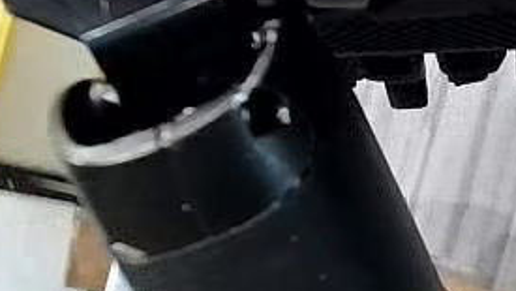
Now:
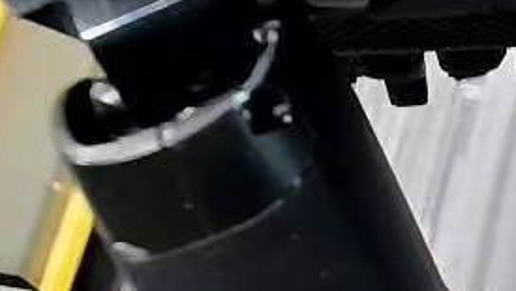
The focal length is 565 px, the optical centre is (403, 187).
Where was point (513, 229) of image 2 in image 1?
[503, 131]
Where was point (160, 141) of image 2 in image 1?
on the gripper
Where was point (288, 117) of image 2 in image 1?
on the gripper
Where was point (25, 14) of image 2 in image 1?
on the gripper
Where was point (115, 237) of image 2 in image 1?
on the gripper
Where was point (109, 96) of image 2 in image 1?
on the gripper
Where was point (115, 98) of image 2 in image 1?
on the gripper
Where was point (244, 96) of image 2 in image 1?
on the gripper
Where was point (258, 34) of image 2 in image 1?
on the gripper
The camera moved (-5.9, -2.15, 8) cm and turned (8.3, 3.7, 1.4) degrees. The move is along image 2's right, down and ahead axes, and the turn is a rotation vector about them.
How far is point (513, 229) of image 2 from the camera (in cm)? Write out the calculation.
In image 1: (503, 131)
Lens distortion: small
Corrected for the turn = (503, 131) rotated by (-8.3, -3.7, -1.4) degrees = (465, 211)
Disparity in x = 465 - 513 = -48 px
Pixels from centre = 465 - 403 = 62 px
Depth = (focal length * move right - pixels from centre * move ahead) / disparity = (565 * (-5.9) - 62 * 8) / (-48) = (-3333.5 - 496) / (-48) = -3829.5 / (-48) = 79.8 cm
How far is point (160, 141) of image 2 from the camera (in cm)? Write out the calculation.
In image 1: it moves with the camera, so can't triangulate
Estimated depth ≈ 6.0 cm
